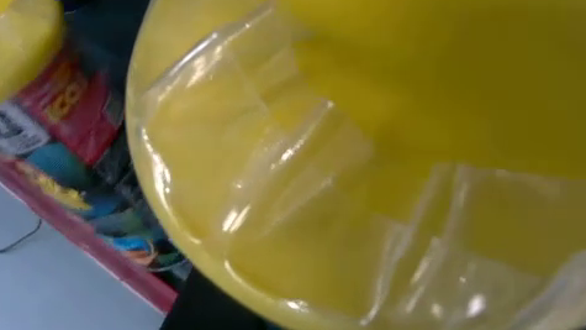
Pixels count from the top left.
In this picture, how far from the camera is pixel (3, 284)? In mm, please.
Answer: 1276 mm.
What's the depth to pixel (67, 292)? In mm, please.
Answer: 1231 mm.
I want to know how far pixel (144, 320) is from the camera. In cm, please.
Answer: 115.7 cm.
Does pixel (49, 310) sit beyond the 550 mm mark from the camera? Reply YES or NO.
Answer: YES.
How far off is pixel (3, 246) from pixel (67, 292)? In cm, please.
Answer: 28.9 cm.
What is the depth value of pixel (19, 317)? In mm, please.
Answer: 1225 mm.
